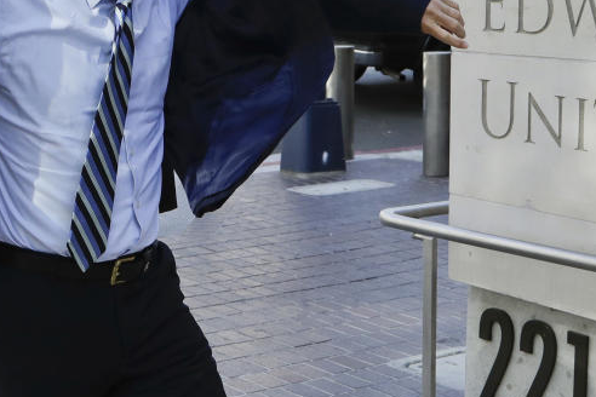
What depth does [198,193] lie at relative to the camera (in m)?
3.18

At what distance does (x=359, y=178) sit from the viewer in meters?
10.9

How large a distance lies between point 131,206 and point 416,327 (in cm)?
380

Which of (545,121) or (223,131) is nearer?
(223,131)

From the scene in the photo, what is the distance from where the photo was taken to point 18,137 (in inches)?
115

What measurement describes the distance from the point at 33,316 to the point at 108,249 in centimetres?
20

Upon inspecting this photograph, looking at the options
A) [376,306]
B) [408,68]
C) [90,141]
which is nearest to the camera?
[90,141]

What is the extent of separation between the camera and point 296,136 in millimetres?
10821

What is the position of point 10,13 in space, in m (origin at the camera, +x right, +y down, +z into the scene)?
(-0.60, -0.38, 2.90)

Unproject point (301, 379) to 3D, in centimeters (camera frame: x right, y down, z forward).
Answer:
(1, 74, 580)

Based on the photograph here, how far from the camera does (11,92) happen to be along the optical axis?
2.90 metres

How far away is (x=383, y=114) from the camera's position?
50.5 feet

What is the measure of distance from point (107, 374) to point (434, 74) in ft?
27.9

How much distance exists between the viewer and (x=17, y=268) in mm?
2876

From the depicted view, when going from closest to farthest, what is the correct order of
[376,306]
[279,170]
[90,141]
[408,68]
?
1. [90,141]
2. [376,306]
3. [279,170]
4. [408,68]

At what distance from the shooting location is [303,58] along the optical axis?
3195 millimetres

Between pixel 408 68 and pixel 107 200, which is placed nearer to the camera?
pixel 107 200

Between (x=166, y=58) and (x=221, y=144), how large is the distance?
0.24m

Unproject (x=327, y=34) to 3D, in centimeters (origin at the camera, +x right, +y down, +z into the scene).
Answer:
(7, -37, 318)

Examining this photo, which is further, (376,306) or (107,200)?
(376,306)

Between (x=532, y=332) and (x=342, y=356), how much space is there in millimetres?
2113

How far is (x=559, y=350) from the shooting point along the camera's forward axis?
403 centimetres

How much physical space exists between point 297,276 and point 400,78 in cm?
1114
